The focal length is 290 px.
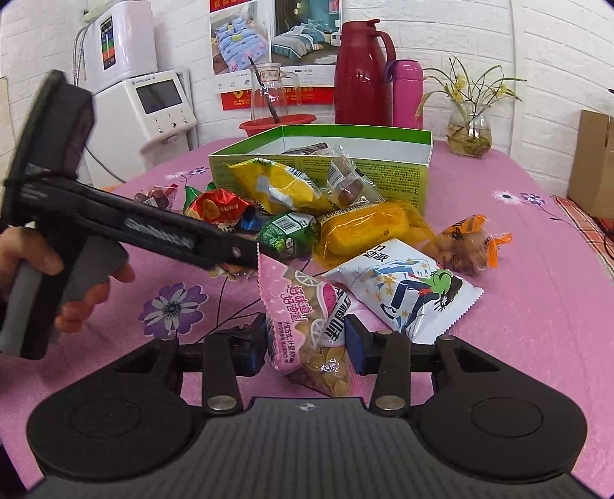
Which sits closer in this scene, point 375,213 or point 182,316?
point 182,316

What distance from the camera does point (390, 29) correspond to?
52.6 centimetres

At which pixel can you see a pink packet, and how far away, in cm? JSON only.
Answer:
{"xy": [298, 307], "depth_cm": 12.5}

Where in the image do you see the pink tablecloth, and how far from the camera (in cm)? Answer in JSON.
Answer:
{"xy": [538, 307], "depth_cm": 17.2}

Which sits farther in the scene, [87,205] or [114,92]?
[114,92]

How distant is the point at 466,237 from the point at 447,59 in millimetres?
588

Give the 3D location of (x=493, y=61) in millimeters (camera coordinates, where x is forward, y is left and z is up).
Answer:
(466, -449, 454)

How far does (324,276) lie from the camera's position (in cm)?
21.1

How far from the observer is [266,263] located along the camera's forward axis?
136mm

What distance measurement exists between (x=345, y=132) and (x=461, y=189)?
0.719ft

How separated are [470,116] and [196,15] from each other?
2.777 feet

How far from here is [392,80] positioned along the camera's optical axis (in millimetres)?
481

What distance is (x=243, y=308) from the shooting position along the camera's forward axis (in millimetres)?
214

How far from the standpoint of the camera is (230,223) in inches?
11.12

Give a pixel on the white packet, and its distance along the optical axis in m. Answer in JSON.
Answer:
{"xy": [403, 296], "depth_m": 0.170}

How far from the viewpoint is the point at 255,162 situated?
25.6 centimetres

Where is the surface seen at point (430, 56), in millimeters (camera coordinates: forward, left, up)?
(530, -297, 468)

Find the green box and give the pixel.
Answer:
(383,185)

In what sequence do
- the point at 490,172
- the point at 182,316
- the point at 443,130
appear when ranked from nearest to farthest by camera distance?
the point at 182,316
the point at 490,172
the point at 443,130

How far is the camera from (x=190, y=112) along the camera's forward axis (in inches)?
31.87

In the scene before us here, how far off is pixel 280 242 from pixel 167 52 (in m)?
0.96
